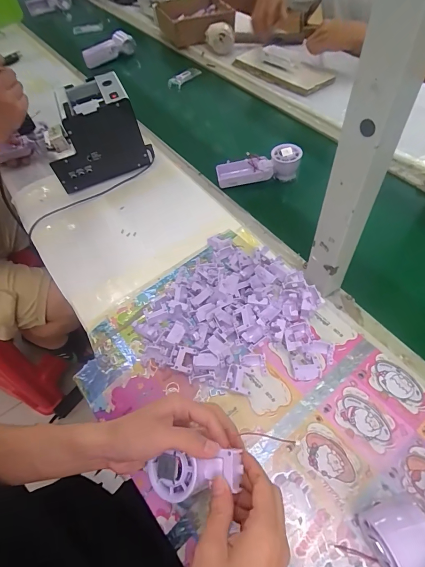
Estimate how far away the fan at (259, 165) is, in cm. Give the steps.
Edge pixels: (216, 171), (301, 160)
Actual span ≈ 17.6 cm
Span in the image = √((301 - 216)² + (171 - 160)²) = 86 px
Focal length ≈ 340 px
Distance = focal length · actual span / span in the image = 340 · 17.6 / 86 = 69.6 cm
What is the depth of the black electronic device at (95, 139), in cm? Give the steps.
Edge pixels: (68, 85), (103, 182)
Actual span ≈ 21.0 cm
Span in the image = √((103 - 68)² + (182 - 85)²) = 103 px
Distance = focal length · actual span / span in the image = 340 · 21.0 / 103 = 69.3 cm
